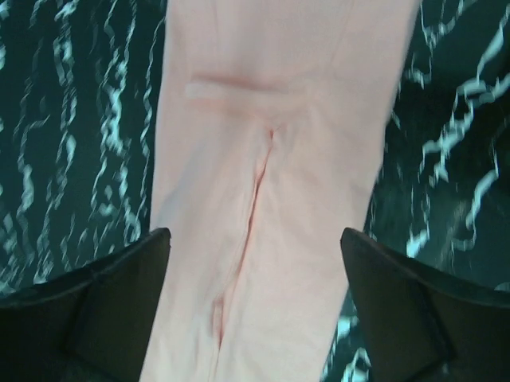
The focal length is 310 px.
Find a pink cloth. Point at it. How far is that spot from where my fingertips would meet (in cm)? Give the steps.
Where the fingertips would meet: pixel (254, 235), depth ≈ 14.9 cm
Pink cloth: pixel (279, 87), depth ≈ 27.4 cm
Forward = object depth − fingertip depth = 27.4 − 14.9 = 12.5 cm
Right of the fingertips ≈ 2.0 cm
Down from the fingertips ≈ -11.3 cm
Distance = √(forward² + right² + down²) = √(12.5² + 2.0² + (-11.3)²) = 17.0 cm
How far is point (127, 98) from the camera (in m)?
0.316
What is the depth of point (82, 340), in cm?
7.6
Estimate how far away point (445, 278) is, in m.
0.086
